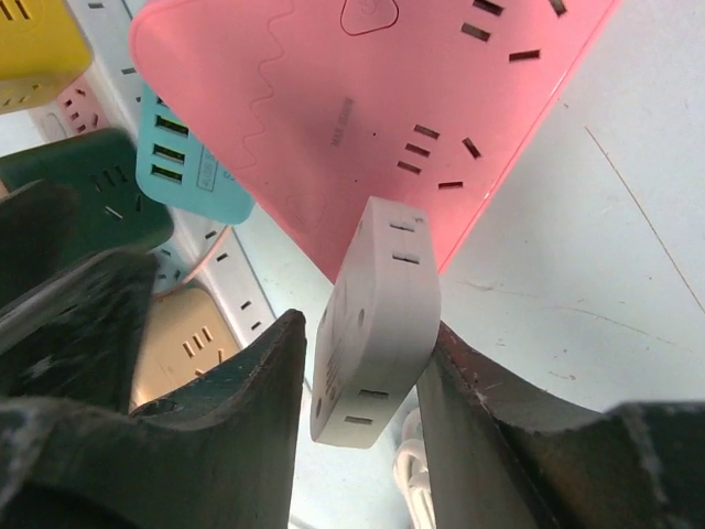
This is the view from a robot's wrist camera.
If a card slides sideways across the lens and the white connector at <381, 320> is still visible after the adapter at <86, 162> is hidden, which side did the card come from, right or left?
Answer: Left.
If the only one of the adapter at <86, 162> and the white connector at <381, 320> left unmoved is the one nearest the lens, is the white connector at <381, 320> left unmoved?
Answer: Yes.
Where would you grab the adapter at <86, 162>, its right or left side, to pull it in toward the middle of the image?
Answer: Right.
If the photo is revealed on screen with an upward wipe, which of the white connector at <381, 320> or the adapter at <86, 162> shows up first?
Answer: The white connector.
